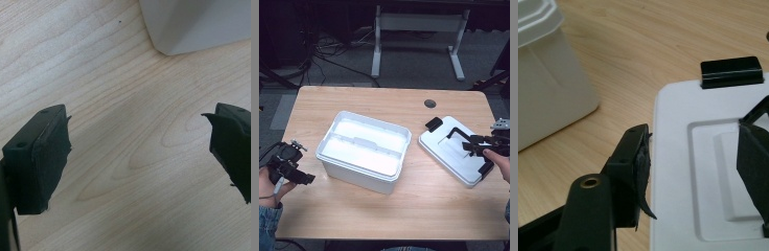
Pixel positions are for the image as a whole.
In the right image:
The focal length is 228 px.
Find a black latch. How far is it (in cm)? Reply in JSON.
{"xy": [730, 72], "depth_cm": 24.5}
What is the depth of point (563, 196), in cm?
23.1
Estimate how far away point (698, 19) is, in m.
0.382
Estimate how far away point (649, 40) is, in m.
0.365
